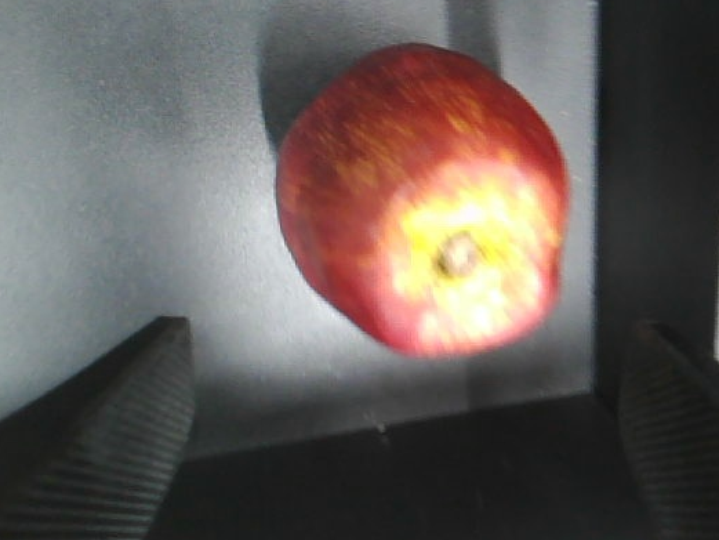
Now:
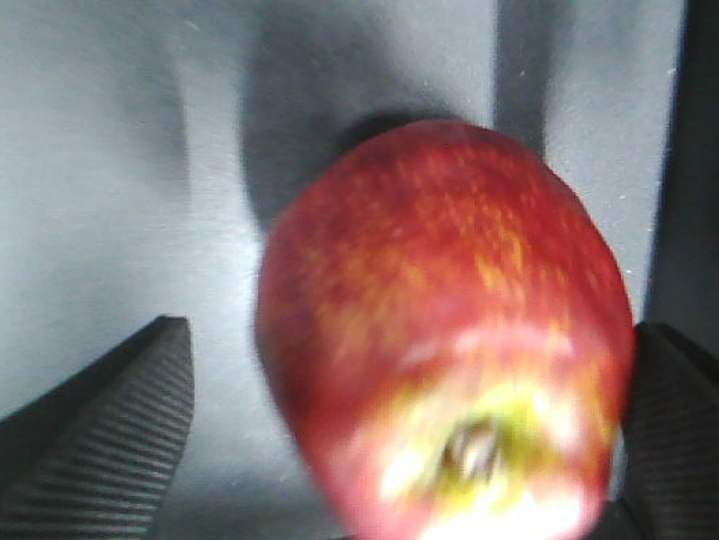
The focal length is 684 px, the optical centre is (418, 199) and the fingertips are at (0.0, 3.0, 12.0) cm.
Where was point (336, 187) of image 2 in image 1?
[336, 93]
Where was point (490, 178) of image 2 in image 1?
[452, 70]
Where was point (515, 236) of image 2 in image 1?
[474, 102]
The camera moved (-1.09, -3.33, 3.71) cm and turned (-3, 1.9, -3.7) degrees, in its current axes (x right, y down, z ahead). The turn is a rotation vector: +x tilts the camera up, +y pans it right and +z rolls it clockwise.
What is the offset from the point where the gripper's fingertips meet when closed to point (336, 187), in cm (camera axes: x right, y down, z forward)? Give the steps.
Same point in image 1: (336, 93)
Lens distortion: small
Corrected for the turn = (336, 93) rotated by (3, -1.9, 3.7) degrees = (320, 50)
Shift in y = 50 − 187 = -137 px
Pixels from centre = 50 − 199 = -149 px
Depth = (focal length × move down − pixels from centre × move ahead) ÷ shift = (684 × (-3.33) − (-149) × 3.71) ÷ (-137) = (-2277.72 − (-552.79)) ÷ (-137) = -1724.93 ÷ (-137) = 12.6 cm
Right of the camera = (x − centre x) × depth ÷ focal length = (336 − 418) × 12.6 ÷ 684 = -1.5 cm
Down from the camera = (y − centre y) × depth ÷ focal length = (187 − 199) × 12.6 ÷ 684 = -0.2 cm
From the fingertips = (right, down, depth) − fingertips = (-1.5, -0.2, 12.6) − (0.0, 3.0, 12.0) = (-1.5, -3.2, 0.6) cm
Between the fingers? no
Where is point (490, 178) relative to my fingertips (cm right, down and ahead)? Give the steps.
Same point in image 1: (452, 70)
Lens distortion: small
Corrected for the turn = (452, 70) rotated by (3, -1.9, 3.7) degrees = (439, 34)
Shift in y = 34 − 178 = -144 px
Pixels from centre = 34 − 199 = -165 px
Depth = (focal length × move down − pixels from centre × move ahead) ÷ shift = (684 × (-3.33) − (-165) × 3.71) ÷ (-144) = (-2277.72 − (-612.15)) ÷ (-144) = -1665.57 ÷ (-144) = 11.6 cm
Right of the camera = (x − centre x) × depth ÷ focal length = (490 − 418) × 11.6 ÷ 684 = 1.2 cm
Down from the camera = (y − centre y) × depth ÷ focal length = (178 − 199) × 11.6 ÷ 684 = -0.4 cm
From the fingertips = (right, down, depth) − fingertips = (1.2, -0.4, 11.6) − (0.0, 3.0, 12.0) = (1.2, -3.4, -0.4) cm
Between the fingers? no
